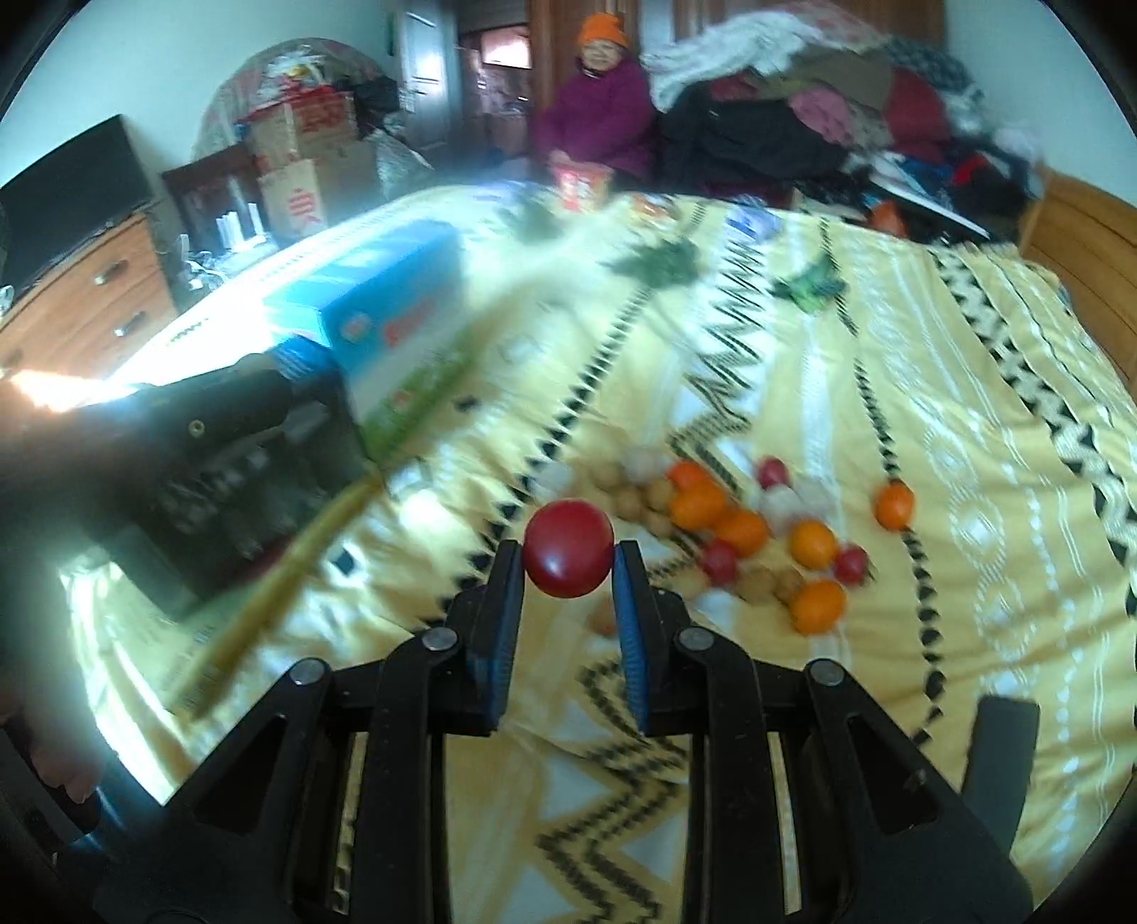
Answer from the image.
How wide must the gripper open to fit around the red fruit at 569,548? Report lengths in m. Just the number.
0.024
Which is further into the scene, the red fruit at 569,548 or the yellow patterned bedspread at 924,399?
yellow patterned bedspread
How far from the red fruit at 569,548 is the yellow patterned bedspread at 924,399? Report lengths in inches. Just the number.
20.6
